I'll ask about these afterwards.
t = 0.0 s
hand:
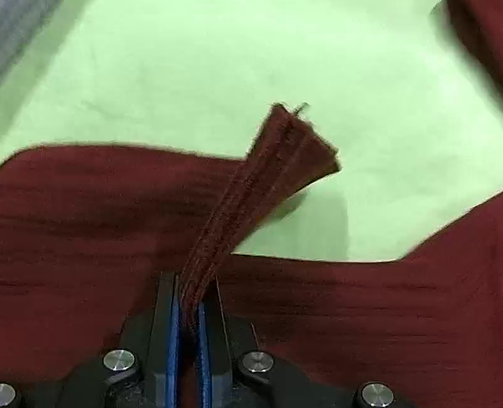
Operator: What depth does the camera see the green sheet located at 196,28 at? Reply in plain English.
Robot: The camera is 20.8 cm from the green sheet located at 196,28.
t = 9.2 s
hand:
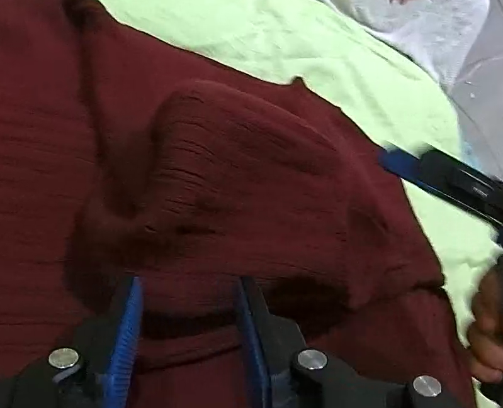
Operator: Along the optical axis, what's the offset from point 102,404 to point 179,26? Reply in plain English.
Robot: Something like 23.5 cm.
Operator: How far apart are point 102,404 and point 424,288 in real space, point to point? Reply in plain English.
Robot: Approximately 34.8 cm.
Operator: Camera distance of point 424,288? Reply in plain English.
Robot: 34.8 cm from the camera.
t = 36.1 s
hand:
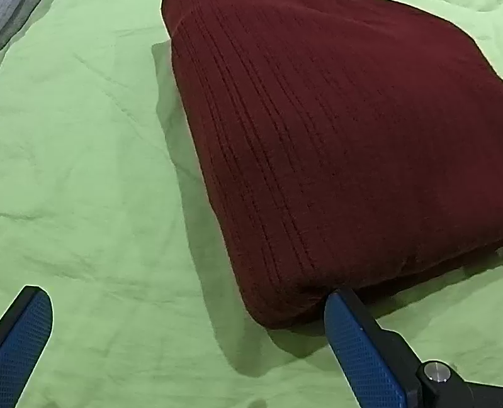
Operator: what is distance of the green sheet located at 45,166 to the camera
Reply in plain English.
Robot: 25.0 cm from the camera.
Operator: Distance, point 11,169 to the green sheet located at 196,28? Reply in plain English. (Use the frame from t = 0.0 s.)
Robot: The distance is about 13.9 cm.
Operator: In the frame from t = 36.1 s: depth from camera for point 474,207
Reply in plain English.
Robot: Roughly 18.8 cm.
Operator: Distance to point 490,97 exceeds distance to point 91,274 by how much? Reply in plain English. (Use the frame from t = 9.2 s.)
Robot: Around 137.8 cm deeper.
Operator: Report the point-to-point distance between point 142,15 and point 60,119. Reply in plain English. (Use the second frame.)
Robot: Around 14.7 cm.
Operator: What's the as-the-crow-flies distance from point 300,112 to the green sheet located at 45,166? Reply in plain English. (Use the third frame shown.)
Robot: Roughly 18.4 cm.
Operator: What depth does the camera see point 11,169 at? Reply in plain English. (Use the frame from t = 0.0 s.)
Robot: Close to 11.6 cm.
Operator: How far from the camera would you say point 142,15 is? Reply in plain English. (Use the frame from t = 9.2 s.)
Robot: Approximately 27.1 cm.
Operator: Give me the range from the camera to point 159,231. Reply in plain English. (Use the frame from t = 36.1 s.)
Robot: Approximately 22.6 cm.
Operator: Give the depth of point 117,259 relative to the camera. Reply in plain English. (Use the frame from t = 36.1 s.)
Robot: 21.4 cm.
